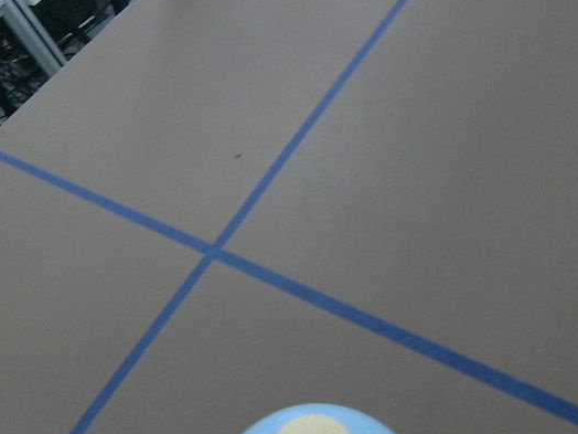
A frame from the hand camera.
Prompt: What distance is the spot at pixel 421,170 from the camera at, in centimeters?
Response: I'd say 39.4 centimeters.

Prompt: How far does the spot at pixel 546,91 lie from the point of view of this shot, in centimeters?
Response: Depth: 40.4 centimeters.

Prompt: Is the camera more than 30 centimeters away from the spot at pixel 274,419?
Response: No.

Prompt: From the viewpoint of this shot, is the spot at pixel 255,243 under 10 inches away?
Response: No.

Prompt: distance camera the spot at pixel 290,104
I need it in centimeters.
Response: 48.6 centimeters, roughly.

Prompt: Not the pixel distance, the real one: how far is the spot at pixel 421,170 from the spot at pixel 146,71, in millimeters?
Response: I'd say 365 millimeters.

